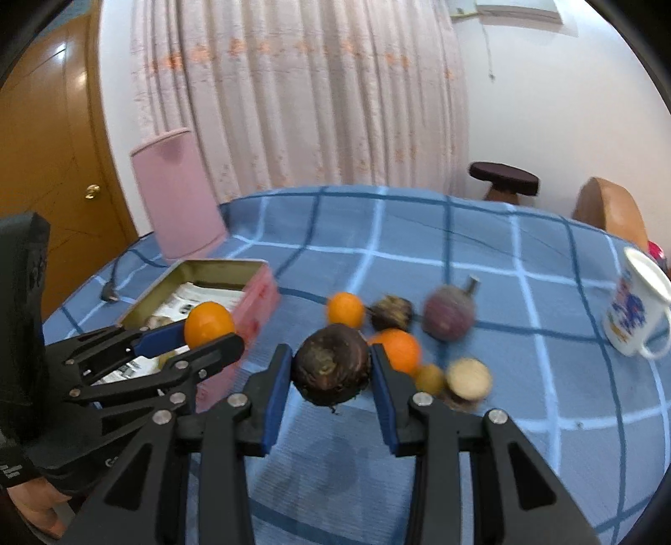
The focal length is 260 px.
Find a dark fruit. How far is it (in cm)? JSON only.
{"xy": [331, 364], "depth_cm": 10.4}
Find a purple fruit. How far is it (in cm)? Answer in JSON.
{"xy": [448, 318], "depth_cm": 19.0}
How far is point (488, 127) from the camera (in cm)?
166.2
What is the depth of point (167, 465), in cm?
4.6
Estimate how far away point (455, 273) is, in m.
0.291
